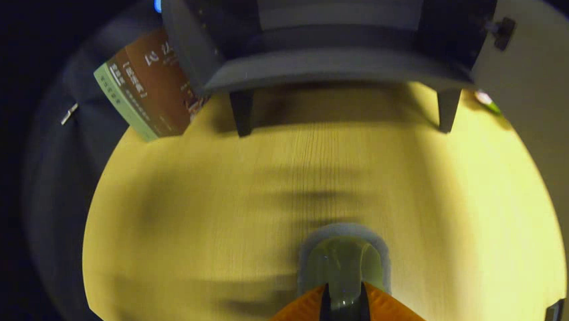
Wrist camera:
Let me check the distance from the tabletop at (192, 217) to the small jar at (344, 267). (Unit: cm)
23.5cm
How long would a straight line from the point at (224, 138) to the point at (166, 136) be in cm?
16.6cm
What depth does the camera see the point at (166, 136) at in cm?
42.4cm
